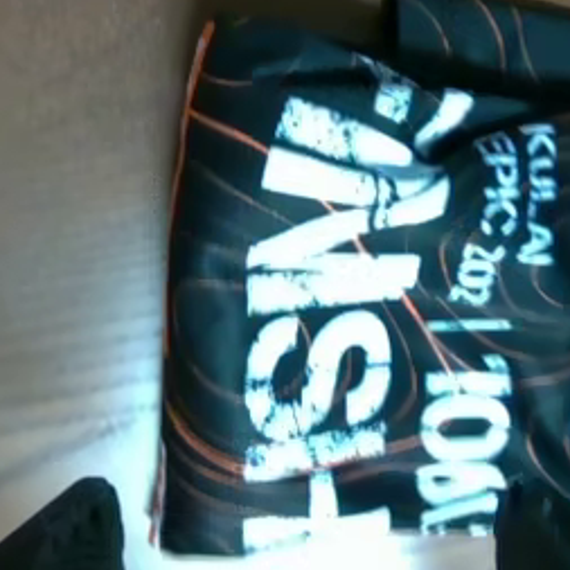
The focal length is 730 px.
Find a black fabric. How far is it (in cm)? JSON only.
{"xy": [444, 224], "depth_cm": 24.3}
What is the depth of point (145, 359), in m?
0.26
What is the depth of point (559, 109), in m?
0.26
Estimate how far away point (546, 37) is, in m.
0.25
